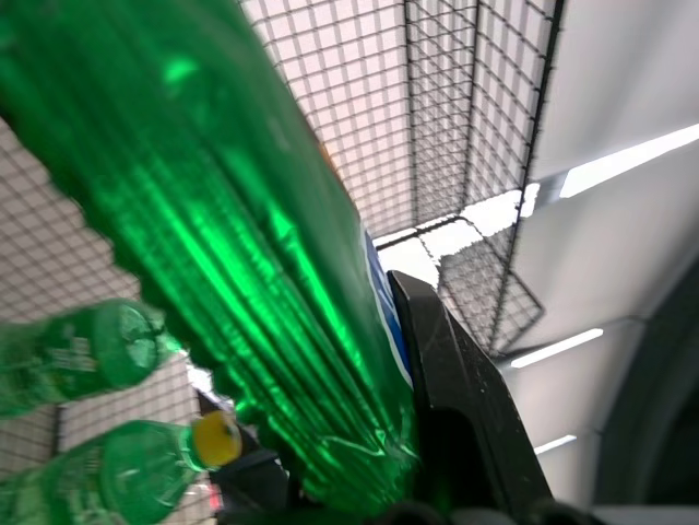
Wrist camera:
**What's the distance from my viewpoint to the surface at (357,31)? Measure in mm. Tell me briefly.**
Around 504 mm.

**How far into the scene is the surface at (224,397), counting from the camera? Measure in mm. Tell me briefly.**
That's 69 mm.

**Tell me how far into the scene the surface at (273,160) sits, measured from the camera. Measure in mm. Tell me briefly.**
It's roughly 64 mm from the lens.

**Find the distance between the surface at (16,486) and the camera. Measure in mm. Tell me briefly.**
About 248 mm.

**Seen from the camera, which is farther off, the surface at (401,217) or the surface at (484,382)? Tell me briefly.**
That would be the surface at (401,217).

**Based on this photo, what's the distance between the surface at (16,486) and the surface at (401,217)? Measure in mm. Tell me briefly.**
Somewhere around 594 mm.

